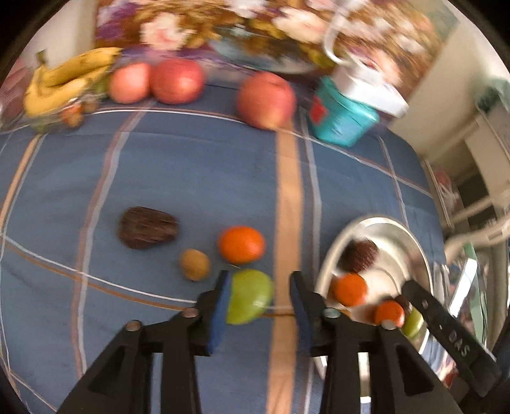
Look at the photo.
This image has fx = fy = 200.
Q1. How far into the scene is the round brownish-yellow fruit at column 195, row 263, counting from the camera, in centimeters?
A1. Roughly 14.9 centimeters.

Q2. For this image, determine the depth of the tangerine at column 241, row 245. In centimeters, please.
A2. Depth: 15.3 centimeters.

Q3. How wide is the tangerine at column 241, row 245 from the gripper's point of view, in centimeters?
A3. About 3.9 centimeters.

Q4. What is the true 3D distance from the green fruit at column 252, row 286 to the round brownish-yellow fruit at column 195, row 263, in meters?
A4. Straight line: 0.049 meters.

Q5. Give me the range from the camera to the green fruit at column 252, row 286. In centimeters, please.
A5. Roughly 14.2 centimeters from the viewpoint.

